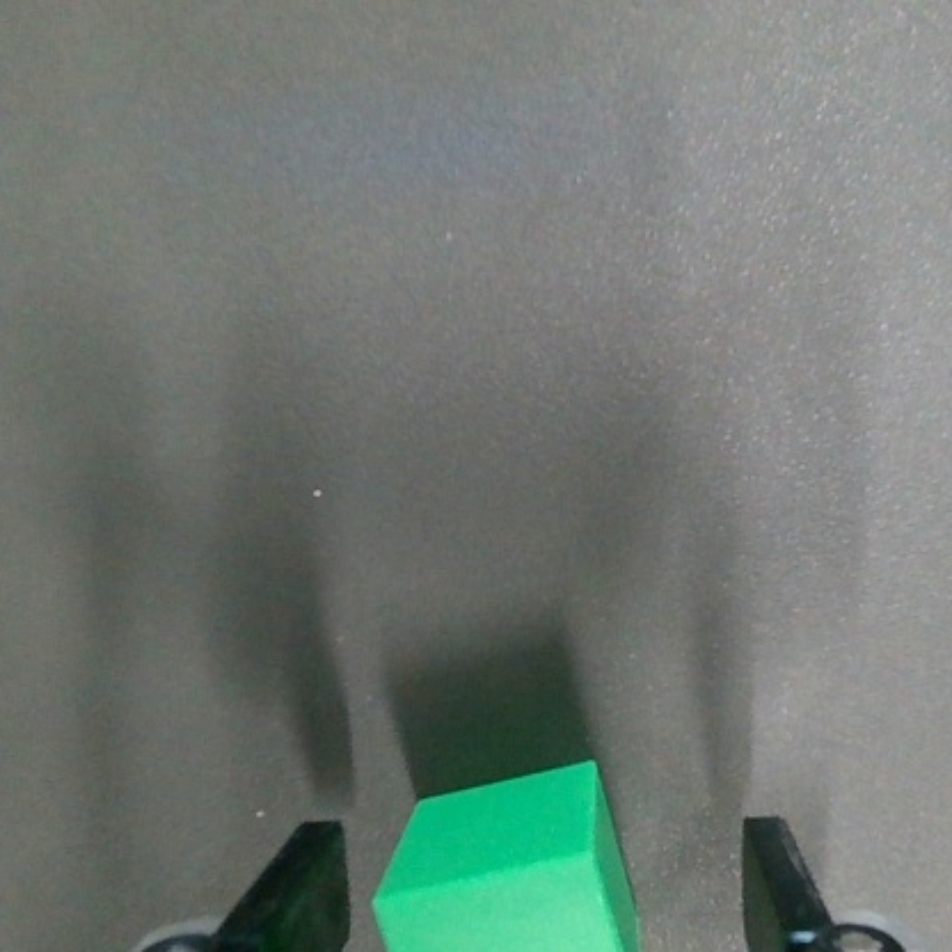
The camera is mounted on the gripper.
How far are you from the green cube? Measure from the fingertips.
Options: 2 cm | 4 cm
4 cm
